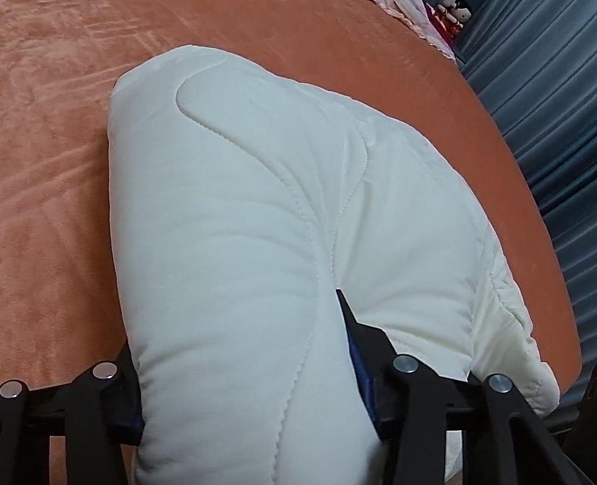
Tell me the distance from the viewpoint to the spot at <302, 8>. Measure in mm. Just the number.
615
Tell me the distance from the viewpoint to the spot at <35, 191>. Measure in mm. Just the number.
186
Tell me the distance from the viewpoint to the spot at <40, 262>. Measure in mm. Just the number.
172
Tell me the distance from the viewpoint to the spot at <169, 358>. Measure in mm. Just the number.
80
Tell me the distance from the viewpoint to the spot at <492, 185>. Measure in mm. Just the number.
729
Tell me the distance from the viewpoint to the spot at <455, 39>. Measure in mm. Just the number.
1804
